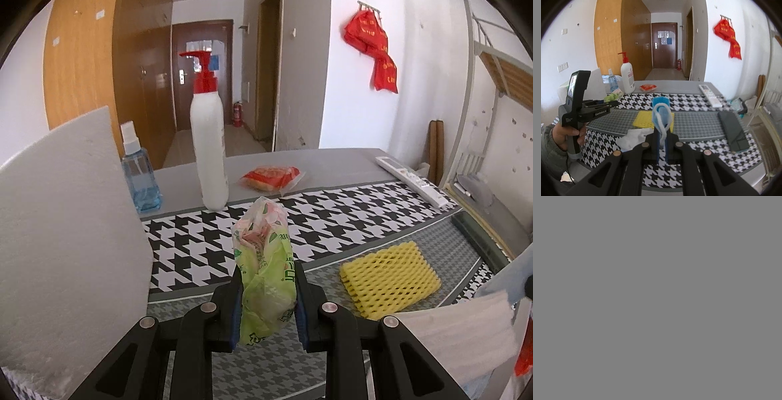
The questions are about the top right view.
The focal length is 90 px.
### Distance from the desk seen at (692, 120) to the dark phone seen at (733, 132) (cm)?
~14.4 centimeters

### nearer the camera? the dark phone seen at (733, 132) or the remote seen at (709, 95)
the dark phone

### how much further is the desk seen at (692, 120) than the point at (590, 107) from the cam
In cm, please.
~11.6 centimeters

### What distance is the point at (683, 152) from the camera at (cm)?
~6.5 centimeters

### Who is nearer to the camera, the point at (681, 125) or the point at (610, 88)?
the point at (681, 125)

